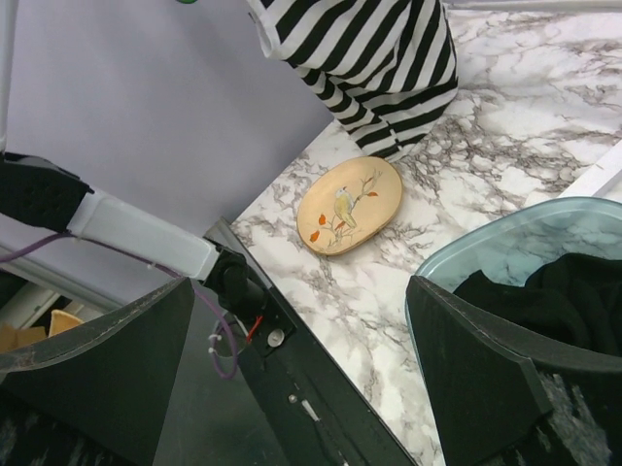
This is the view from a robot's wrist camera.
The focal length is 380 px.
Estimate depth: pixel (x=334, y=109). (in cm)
62.5cm
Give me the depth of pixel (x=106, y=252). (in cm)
78.2cm
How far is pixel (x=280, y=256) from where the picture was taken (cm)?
70.9cm
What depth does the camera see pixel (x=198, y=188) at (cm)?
82.1cm
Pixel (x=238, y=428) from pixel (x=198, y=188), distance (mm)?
487mm
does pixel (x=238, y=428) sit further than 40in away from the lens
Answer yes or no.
no
